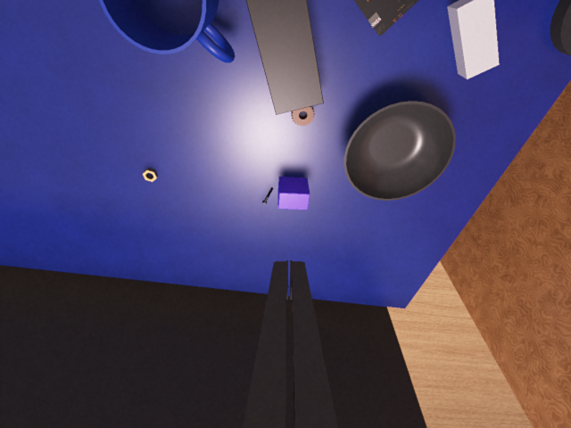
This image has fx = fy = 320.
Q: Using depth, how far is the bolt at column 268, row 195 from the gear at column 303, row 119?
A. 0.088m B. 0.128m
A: B.
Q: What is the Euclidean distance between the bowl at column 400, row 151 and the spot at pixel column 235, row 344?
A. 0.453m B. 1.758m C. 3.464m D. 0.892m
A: A.
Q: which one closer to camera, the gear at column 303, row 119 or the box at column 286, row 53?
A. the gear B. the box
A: B.
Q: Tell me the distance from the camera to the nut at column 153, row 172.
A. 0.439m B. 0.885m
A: A.
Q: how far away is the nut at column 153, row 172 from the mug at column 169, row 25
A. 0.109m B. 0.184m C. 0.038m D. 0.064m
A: B.
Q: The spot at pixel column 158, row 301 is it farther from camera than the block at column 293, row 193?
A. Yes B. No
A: A.
